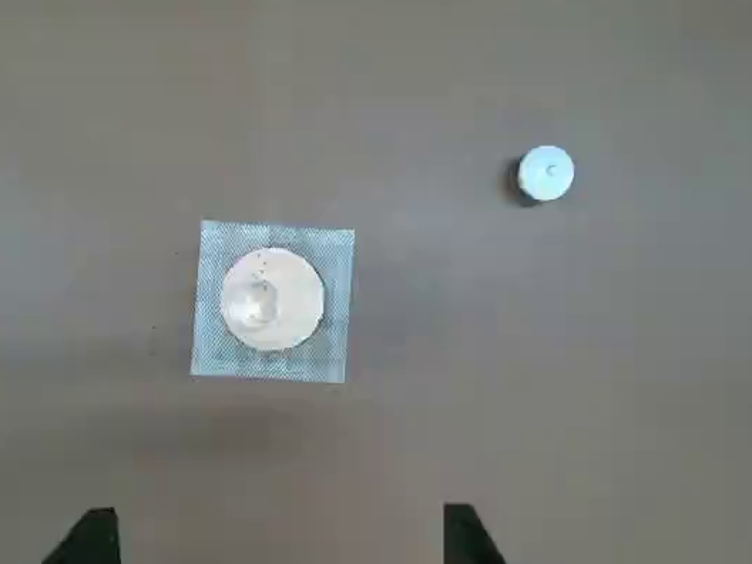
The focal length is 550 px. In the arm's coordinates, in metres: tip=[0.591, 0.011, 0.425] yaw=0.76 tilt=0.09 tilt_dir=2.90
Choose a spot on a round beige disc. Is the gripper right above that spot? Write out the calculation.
Round beige disc: pixel (272, 298)
Spot straight below the gripper: (324, 366)
Error right in the picture ≈ -0.040 m
Error up in the picture ≈ 0.057 m
Picture right, in the arm's axes = (cos(yaw), sin(yaw)) = (cos(0.76), sin(0.76)) = (0.725, 0.689)
Picture up, in the arm's axes = (-sin(yaw), cos(yaw)) = (-0.689, 0.725)
Move = error right · picture right + error up · picture up = -0.040 · (0.725, 0.689) + 0.057 · (-0.689, 0.725) = (-0.068, 0.014) m
Target = tip + move = (0.591, 0.011) + (-0.068, 0.014) = (0.523, 0.025) m
Distance to move = √((-0.068)² + 0.014²) = 0.069 m
Lined up (within 0.02 m)? 0.069 ≥ 0.02, so no
